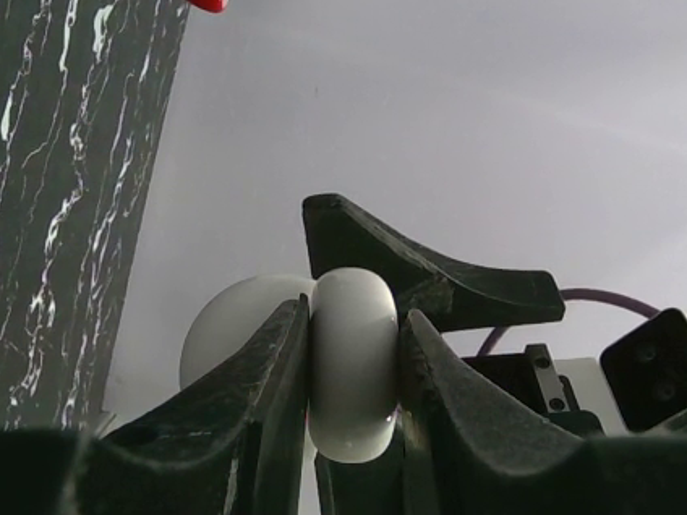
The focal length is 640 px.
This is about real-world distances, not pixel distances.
- point x=67, y=381 to point x=527, y=203 dist: 20.7 inches.
- estimated depth of point x=261, y=255: 29.5 inches.
- estimated depth of point x=527, y=203: 29.4 inches.
- Euclidean point x=576, y=323–point x=336, y=240: 24.7 inches.
- point x=679, y=410 range from camera: 9.3 inches.
- estimated depth of point x=576, y=323: 30.1 inches.
- closest between point x=459, y=89 and point x=336, y=240: Point x=336, y=240.
